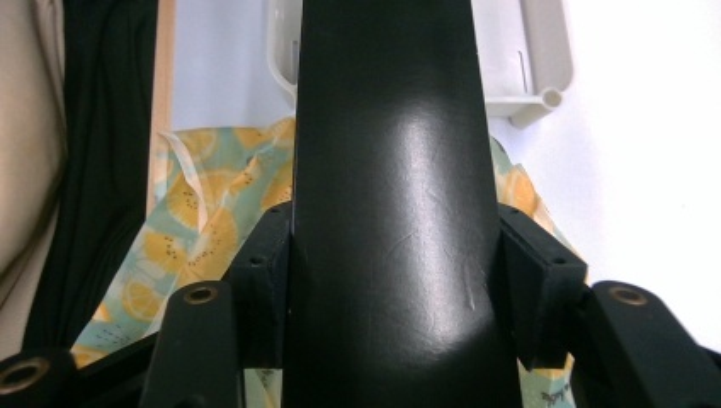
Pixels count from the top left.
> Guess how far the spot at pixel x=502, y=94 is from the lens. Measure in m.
I'd say 0.279 m.
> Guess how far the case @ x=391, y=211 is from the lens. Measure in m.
I'd say 0.087 m.
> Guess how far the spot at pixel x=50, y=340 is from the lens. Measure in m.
I'd say 0.274 m.
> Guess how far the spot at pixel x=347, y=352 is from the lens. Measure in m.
I'd say 0.079 m.
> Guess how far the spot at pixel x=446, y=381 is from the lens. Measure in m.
I'd say 0.077 m.
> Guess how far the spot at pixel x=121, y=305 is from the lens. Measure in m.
I'd say 0.208 m.
